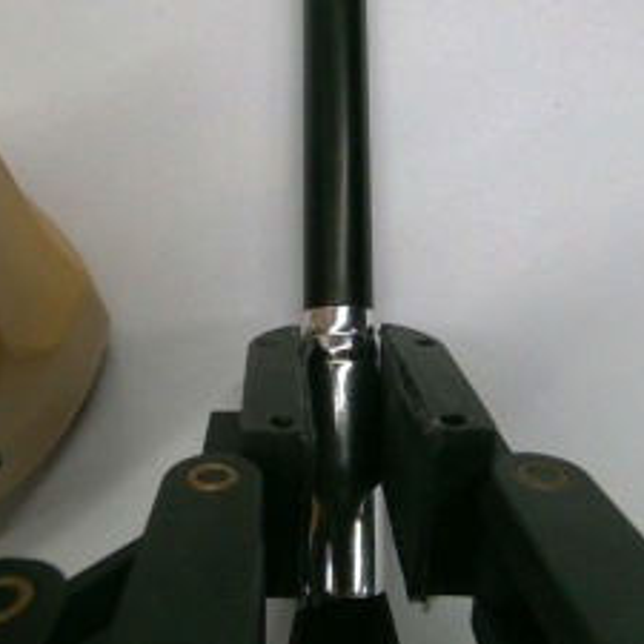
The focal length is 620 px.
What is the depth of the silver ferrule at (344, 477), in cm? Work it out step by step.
Physical size ≈ 4.0 cm
Edge pixels: (343, 307), (346, 596)
Size in the image = √((346 − 343)² + (596 − 307)²) = 289 px
Depth = focal length × physical size / size in the image = 620 × 4.0 / 289 = 8.6 cm
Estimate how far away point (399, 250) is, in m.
0.114
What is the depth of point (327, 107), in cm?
9.4
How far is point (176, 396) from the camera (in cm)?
11.2
